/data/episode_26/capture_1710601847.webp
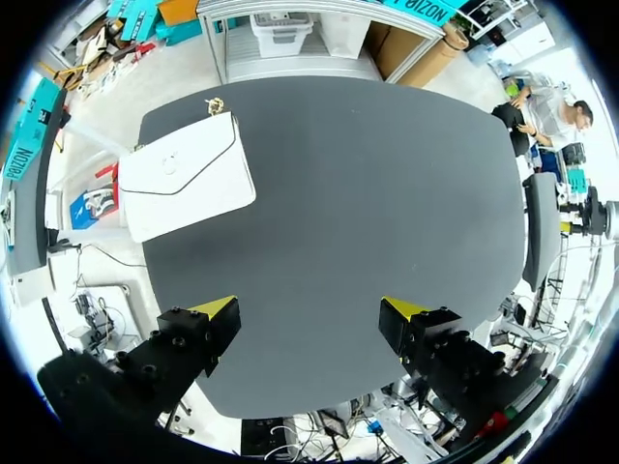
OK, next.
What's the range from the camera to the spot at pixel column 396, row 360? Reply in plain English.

Roughly 365 mm from the viewpoint.

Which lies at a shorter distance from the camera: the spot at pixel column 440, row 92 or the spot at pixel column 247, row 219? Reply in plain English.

The spot at pixel column 247, row 219 is nearer.

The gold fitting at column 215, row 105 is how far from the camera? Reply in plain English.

230 mm, roughly.

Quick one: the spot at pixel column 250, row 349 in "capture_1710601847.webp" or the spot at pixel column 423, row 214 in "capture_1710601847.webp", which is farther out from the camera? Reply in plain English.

That would be the spot at pixel column 423, row 214 in "capture_1710601847.webp".

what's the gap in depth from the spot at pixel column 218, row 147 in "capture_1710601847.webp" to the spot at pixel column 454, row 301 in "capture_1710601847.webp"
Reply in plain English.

It's 172 mm farther away.

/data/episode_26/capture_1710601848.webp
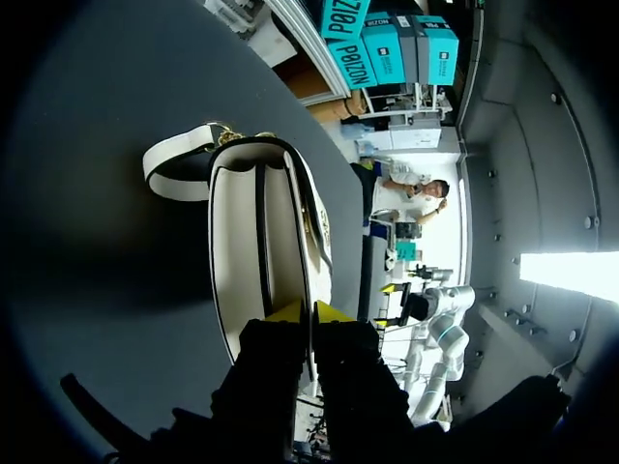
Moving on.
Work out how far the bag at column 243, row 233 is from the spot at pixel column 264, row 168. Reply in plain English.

I get 38 mm.

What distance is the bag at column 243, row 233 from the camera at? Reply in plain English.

I'd estimate 112 mm.

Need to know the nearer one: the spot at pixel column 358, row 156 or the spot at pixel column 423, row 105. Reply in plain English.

The spot at pixel column 423, row 105 is closer to the camera.

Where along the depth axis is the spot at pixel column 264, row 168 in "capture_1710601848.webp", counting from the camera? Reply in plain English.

It's roughly 109 mm from the lens.

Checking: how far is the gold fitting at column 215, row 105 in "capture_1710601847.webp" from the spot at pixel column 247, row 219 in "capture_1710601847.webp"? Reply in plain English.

181 mm

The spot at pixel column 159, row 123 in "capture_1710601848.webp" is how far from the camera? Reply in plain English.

Roughly 138 mm.

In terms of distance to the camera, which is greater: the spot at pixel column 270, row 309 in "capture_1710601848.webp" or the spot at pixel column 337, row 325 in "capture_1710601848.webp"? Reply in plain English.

The spot at pixel column 270, row 309 in "capture_1710601848.webp", it's more distant.

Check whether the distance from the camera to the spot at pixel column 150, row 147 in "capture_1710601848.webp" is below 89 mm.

no

